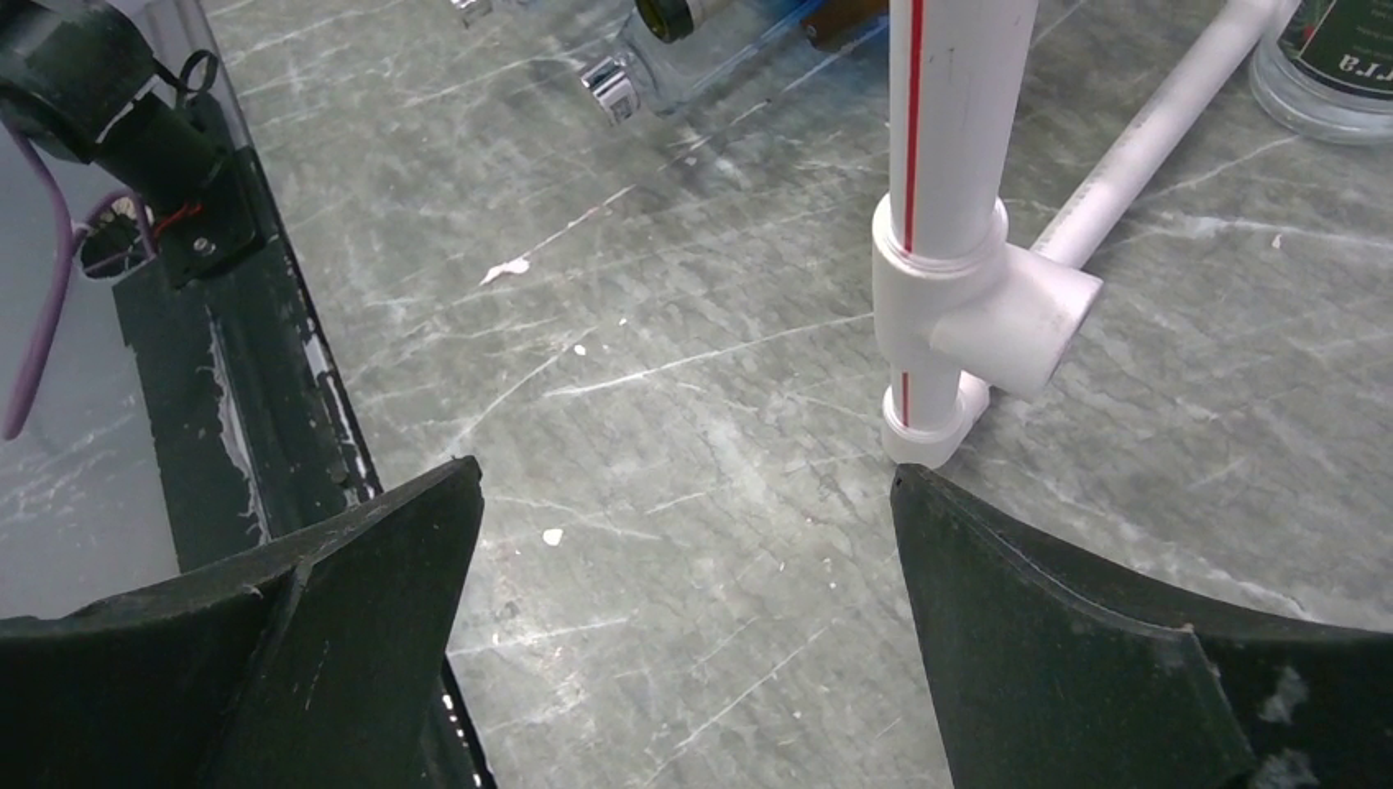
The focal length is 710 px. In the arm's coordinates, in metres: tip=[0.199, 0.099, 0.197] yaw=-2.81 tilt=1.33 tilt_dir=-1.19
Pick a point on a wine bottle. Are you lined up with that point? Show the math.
Wine bottle: at (654, 73)
Where the gripper would land if lowered vertically: (789, 619)
Offset right in the picture ≈ -0.049 m
Offset up in the picture ≈ 0.269 m
Picture right, in the arm's axes = (cos(yaw), sin(yaw)) = (cos(-2.81), sin(-2.81)) = (-0.946, -0.326)
Picture up, in the arm's axes = (-sin(yaw), cos(yaw)) = (0.326, -0.946)
Move = offset right * picture right + offset up * picture up = -0.049 * (-0.946, -0.326) + 0.269 * (0.326, -0.946) = (0.134, -0.238) m
Goal = tip + move = (0.199, 0.099) + (0.134, -0.238) = (0.333, -0.139) m
Distance to move = sqrt(0.134^2 + (-0.238)^2) = 0.273 m
Lined up (within 0.02 m)? 0.273 >= 0.02, so no
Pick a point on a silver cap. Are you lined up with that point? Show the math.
Silver cap: at (606, 81)
Where the gripper would land if lowered vertically: (789, 619)
Offset right in the picture ≈ -0.073 m
Offset up in the picture ≈ 0.263 m
Picture right, in the arm's axes = (cos(yaw), sin(yaw)) = (cos(-2.81), sin(-2.81)) = (-0.946, -0.326)
Picture up, in the arm's axes = (-sin(yaw), cos(yaw)) = (0.326, -0.946)
Move = offset right * picture right + offset up * picture up = -0.073 * (-0.946, -0.326) + 0.263 * (0.326, -0.946) = (0.155, -0.225) m
Goal = tip + move = (0.199, 0.099) + (0.155, -0.225) = (0.354, -0.126) m
Distance to move = sqrt(0.155^2 + (-0.225)^2) = 0.273 m
Lined up (within 0.02 m)? 0.273 >= 0.02, so no
